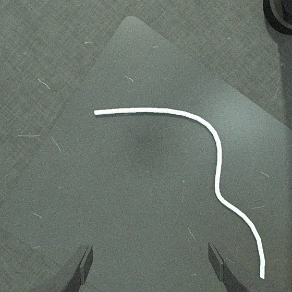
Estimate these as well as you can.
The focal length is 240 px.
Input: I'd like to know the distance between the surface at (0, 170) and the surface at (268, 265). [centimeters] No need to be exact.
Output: 45 cm.
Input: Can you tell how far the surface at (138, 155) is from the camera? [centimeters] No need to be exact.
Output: 36 cm.
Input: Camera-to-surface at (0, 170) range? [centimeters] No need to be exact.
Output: 36 cm.
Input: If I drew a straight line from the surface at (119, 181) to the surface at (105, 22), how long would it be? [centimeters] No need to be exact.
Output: 23 cm.
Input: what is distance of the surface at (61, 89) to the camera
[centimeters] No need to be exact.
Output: 35 cm.
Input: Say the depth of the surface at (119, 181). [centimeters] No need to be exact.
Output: 36 cm.
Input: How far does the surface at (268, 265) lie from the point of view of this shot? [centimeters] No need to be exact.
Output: 38 cm.
